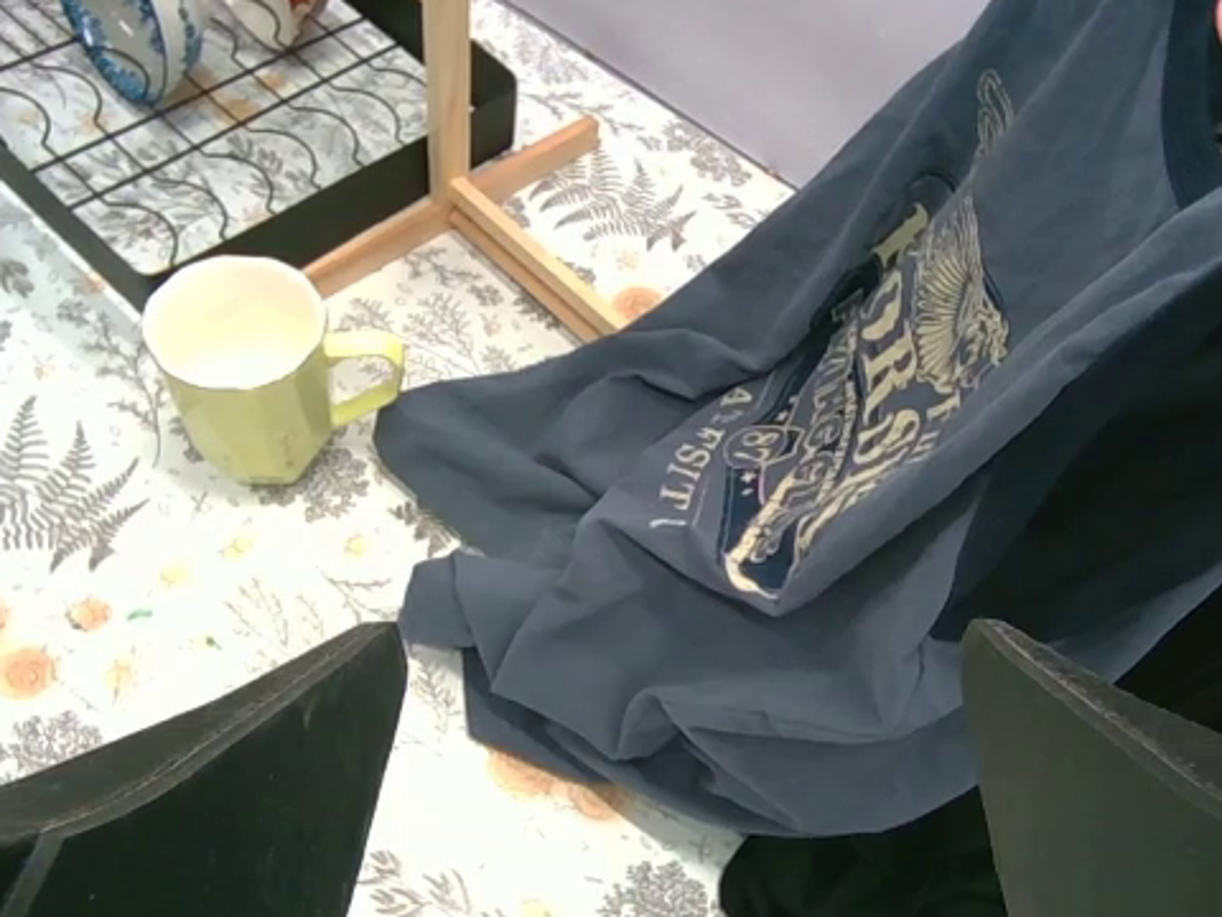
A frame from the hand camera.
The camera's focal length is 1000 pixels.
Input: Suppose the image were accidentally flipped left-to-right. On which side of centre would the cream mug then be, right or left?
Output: right
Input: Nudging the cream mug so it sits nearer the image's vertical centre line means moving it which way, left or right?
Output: right
